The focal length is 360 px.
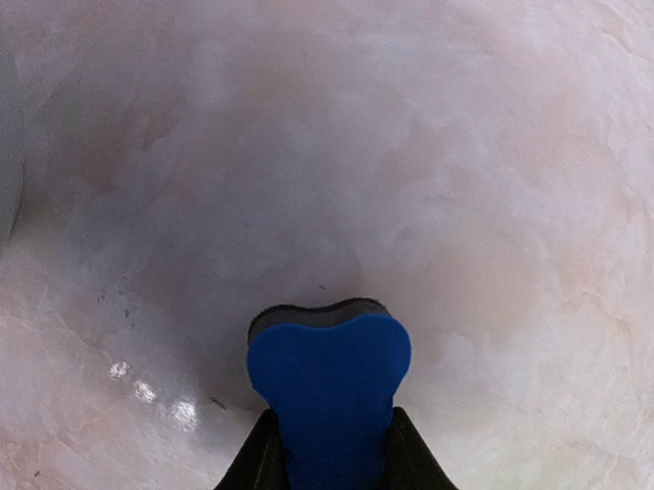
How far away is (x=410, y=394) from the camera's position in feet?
0.372

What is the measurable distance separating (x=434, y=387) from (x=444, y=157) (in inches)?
3.08

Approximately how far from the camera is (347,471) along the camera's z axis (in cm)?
7.9

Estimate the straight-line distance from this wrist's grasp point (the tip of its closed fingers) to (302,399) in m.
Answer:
0.025

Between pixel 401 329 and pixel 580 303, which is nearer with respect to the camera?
pixel 401 329

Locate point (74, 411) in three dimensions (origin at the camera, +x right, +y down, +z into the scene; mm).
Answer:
(-88, 58, 94)

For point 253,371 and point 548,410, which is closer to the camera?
point 253,371

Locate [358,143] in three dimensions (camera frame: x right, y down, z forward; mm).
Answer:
(9, -32, 109)

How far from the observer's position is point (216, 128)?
0.102 m

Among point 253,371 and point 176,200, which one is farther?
point 176,200

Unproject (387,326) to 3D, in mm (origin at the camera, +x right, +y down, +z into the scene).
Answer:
(13, 18, 78)

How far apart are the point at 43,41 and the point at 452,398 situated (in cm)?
20.1

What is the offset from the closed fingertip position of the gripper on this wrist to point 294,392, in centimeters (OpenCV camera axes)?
(-0.9, -1.8, -1.8)

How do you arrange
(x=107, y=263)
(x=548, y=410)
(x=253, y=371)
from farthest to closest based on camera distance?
1. (x=548, y=410)
2. (x=107, y=263)
3. (x=253, y=371)

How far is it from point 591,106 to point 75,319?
0.223 m

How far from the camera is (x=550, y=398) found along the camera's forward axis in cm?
12.5

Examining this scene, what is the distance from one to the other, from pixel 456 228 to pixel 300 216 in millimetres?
51

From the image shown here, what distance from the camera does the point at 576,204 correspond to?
124mm

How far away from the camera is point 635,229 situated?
5.22 inches

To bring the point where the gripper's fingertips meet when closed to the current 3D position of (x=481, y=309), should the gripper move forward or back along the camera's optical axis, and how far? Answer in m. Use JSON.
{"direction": "forward", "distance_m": 0.023}

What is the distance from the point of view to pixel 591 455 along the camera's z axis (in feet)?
0.435

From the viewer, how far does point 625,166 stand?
0.430 feet

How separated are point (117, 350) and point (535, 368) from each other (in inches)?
6.01

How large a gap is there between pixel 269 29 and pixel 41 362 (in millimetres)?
138

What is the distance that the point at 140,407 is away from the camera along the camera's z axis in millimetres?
99

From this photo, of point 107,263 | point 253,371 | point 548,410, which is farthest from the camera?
point 548,410

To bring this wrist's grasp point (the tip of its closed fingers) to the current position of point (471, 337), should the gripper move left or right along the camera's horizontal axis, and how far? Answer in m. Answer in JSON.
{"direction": "right", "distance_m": 0.049}
